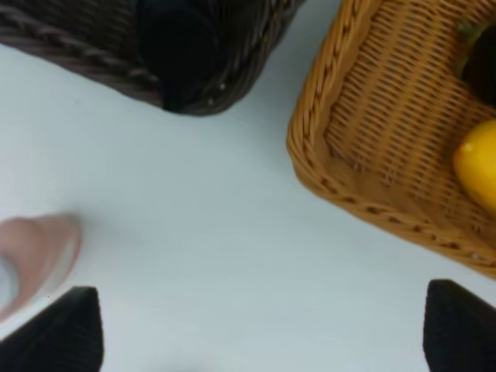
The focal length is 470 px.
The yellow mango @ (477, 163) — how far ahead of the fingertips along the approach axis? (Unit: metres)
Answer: roughly 0.168 metres
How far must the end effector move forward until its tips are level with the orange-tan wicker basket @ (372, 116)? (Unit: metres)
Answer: roughly 0.216 metres
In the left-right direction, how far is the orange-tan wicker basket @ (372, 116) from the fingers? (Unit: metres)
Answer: right 0.088 metres
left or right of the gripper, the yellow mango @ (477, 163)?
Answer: right
